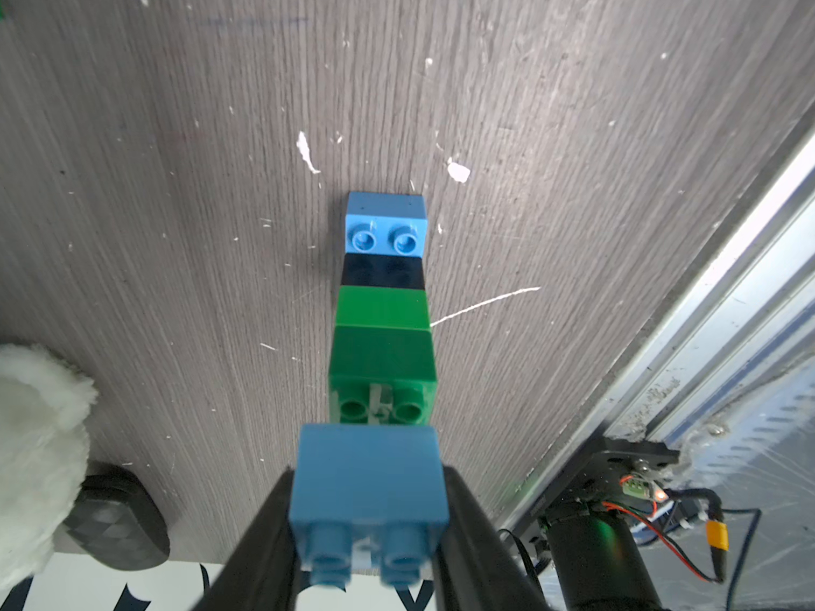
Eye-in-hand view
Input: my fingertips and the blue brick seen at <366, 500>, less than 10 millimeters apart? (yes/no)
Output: No.
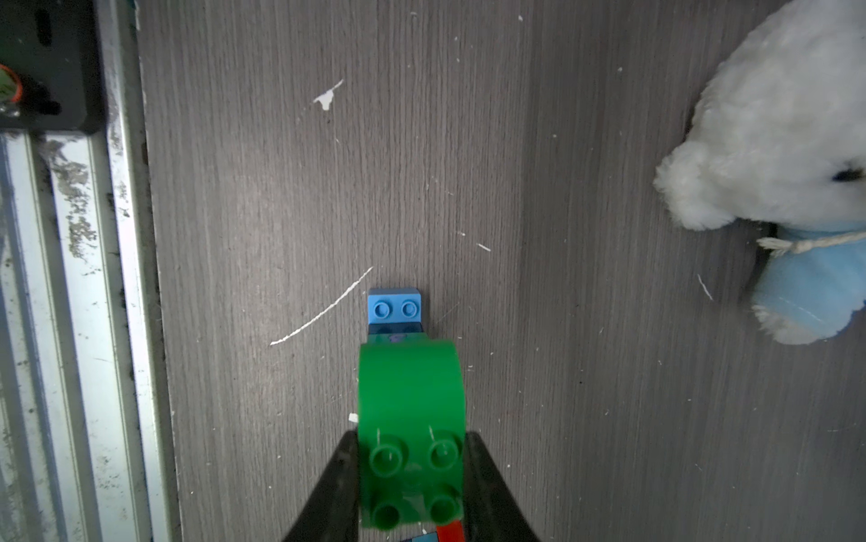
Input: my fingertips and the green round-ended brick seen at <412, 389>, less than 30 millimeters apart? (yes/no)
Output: Yes.
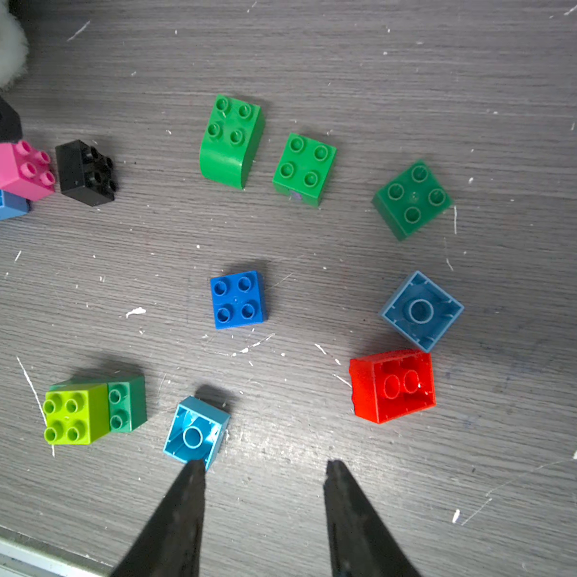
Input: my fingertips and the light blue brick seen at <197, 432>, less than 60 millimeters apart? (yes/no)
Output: No.
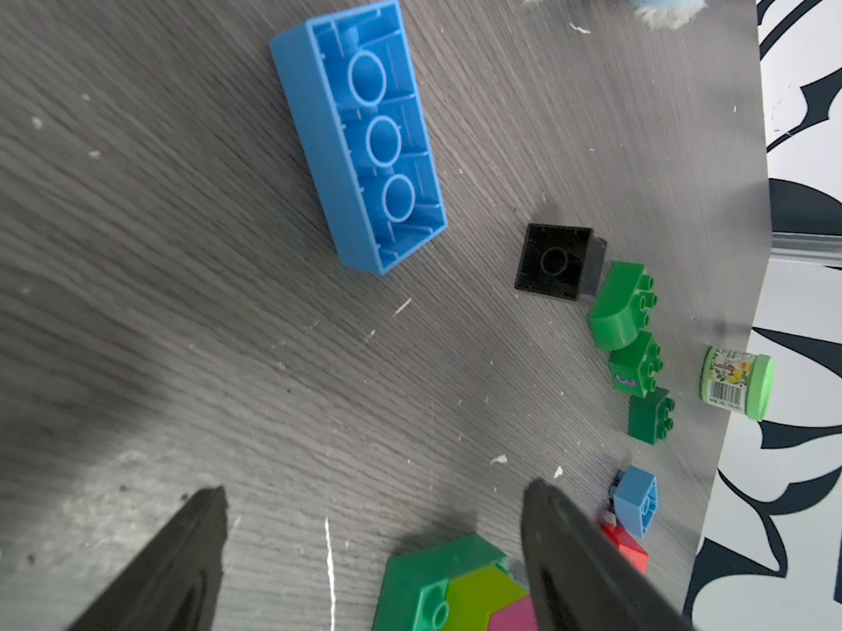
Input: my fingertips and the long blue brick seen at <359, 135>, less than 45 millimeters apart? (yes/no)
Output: No.
